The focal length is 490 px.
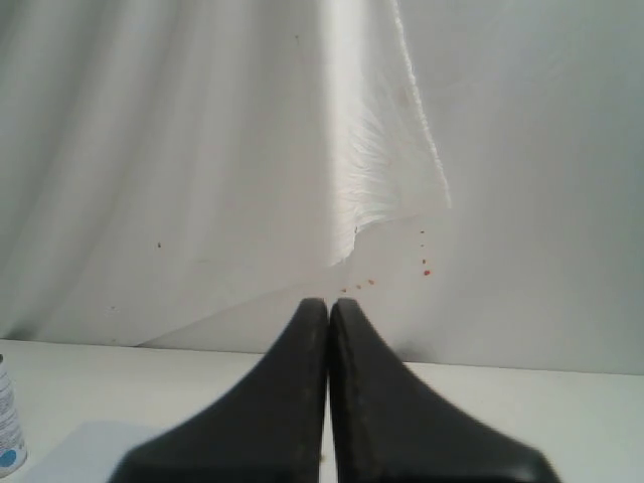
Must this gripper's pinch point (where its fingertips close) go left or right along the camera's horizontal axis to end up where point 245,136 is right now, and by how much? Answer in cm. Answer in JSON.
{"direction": "left", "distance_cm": 10.4}

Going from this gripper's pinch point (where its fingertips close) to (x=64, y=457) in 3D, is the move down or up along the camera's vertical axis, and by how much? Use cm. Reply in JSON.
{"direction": "down", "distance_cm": 24.1}

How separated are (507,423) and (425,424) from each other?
0.593 metres

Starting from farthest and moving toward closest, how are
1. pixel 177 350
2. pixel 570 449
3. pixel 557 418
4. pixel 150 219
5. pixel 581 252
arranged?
pixel 177 350 > pixel 150 219 > pixel 581 252 > pixel 557 418 > pixel 570 449

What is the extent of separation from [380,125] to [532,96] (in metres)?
0.178

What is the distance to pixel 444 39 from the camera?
58.5 cm

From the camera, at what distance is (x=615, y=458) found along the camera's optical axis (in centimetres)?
51.4

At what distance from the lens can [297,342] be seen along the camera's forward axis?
9.2cm

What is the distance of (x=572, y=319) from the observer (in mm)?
654

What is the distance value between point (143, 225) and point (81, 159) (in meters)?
0.133

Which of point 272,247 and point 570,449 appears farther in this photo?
point 272,247

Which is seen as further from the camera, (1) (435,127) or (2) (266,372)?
(1) (435,127)

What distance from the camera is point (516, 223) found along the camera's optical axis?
633 mm

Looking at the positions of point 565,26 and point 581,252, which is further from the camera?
point 581,252

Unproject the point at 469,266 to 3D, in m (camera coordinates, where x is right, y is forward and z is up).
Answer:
(0.199, 0.665, -0.061)

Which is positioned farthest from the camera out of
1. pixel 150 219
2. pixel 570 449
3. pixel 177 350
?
pixel 177 350

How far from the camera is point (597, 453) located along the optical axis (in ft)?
1.717

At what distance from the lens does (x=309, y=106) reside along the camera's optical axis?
63.4cm

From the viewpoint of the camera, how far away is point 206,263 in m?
0.750

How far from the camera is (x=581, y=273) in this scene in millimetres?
633

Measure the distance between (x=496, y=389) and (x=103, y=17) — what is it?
71.8 centimetres

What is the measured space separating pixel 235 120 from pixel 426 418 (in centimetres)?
63.7

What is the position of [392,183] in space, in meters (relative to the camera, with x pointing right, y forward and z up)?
(0.094, 0.645, 0.048)

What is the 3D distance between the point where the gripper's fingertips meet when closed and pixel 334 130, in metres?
0.526

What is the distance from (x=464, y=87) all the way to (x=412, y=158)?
10.4 cm

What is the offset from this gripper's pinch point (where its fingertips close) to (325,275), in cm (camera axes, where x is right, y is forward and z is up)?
(0.5, 59.5, -4.6)

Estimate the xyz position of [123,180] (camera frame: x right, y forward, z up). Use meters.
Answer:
(-0.294, 0.743, 0.059)
